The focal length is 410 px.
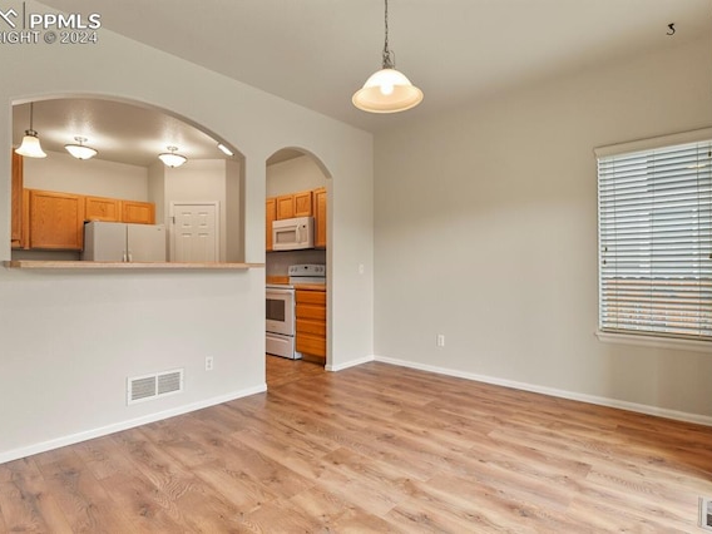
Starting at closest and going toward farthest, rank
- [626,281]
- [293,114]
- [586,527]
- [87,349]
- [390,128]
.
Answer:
[586,527]
[87,349]
[626,281]
[293,114]
[390,128]

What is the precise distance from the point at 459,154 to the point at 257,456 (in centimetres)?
337

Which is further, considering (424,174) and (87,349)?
(424,174)

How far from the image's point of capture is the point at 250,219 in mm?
3674

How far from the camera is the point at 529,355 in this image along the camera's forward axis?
3820 mm

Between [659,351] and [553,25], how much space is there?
2.50 metres

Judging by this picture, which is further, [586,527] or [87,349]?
[87,349]

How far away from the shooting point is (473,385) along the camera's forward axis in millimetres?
4002

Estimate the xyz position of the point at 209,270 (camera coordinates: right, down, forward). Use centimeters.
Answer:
(-123, 3, 342)

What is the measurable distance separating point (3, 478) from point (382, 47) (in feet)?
11.8

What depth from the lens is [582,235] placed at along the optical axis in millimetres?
3506

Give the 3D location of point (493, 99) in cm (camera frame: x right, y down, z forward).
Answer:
(133, -163, 404)

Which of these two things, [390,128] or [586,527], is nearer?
[586,527]

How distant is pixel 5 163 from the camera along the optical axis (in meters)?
2.40

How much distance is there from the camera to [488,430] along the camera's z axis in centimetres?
289

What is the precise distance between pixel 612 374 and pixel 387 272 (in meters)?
2.41

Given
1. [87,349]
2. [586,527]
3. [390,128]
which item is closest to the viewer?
[586,527]

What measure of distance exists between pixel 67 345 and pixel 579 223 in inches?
156

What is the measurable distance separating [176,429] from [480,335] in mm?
2846

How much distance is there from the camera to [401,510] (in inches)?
76.2

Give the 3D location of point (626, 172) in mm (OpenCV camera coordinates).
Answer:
(2127, -747, 3308)

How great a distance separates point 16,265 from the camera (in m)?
2.33

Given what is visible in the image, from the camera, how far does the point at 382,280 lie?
496 centimetres
